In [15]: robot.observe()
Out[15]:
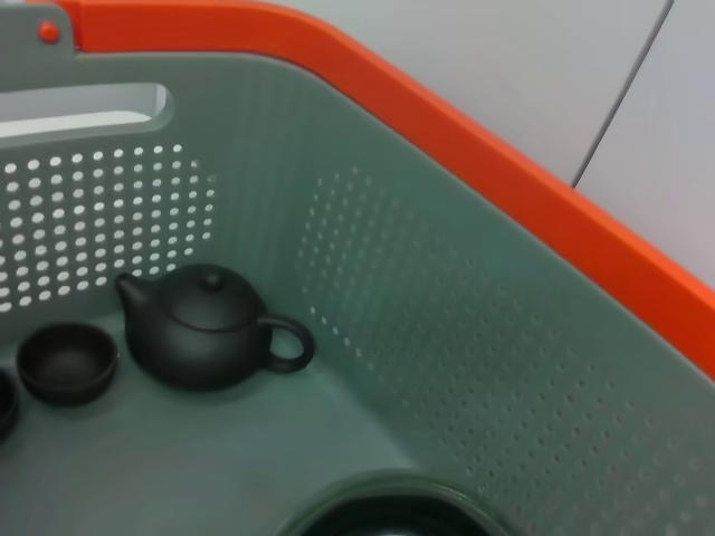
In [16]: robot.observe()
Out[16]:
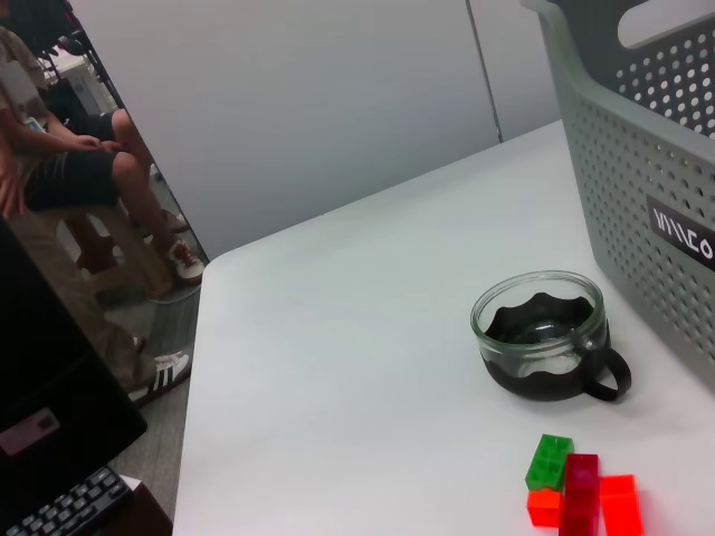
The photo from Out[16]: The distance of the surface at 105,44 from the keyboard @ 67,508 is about 0.515 m.
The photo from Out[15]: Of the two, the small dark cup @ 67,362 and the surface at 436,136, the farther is the small dark cup @ 67,362.
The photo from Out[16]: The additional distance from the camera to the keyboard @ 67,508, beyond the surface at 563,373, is 0.334 m.
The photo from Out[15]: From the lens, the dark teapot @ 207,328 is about 0.394 m away.
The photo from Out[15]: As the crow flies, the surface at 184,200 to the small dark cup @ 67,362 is 0.115 m.
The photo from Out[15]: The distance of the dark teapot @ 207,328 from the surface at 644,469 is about 0.240 m.
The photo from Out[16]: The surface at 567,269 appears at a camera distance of 0.499 m.
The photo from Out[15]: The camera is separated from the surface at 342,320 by 0.433 m.
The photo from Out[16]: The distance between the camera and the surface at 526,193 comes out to 0.613 m.
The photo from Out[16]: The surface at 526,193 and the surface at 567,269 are 0.133 m apart.
